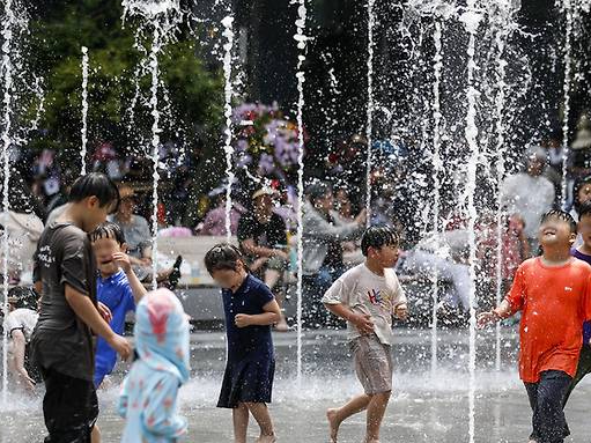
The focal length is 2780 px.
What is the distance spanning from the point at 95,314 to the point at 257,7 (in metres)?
25.5

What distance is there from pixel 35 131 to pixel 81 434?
23.9 meters

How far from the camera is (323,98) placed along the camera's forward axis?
1502 inches

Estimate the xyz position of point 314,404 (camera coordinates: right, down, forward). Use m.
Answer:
(0.12, 1.16, 17.63)

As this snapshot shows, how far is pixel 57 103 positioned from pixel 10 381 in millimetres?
14766

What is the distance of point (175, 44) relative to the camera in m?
34.7

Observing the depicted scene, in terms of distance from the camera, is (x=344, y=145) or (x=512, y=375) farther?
(x=344, y=145)

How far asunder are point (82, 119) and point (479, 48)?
5.21m

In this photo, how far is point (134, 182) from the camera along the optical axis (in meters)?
31.7

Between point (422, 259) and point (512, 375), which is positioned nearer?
point (512, 375)

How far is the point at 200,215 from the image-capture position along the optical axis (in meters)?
31.3

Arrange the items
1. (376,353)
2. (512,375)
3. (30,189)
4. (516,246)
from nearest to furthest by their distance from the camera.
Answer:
(376,353)
(512,375)
(516,246)
(30,189)

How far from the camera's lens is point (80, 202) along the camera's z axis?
10.8 m

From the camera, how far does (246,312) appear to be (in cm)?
1397

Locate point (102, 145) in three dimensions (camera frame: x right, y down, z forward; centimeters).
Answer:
(-231, -91, 3327)

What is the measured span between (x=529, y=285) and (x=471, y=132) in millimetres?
15381

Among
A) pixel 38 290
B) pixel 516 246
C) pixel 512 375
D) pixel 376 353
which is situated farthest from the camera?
pixel 516 246

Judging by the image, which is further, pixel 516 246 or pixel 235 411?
pixel 516 246

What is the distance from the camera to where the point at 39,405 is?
17.4 m

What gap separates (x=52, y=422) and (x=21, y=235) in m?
16.5

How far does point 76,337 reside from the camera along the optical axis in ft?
34.6

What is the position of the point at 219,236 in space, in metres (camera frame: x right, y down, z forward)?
(-0.81, 0.16, 29.35)

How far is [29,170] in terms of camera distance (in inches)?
1325
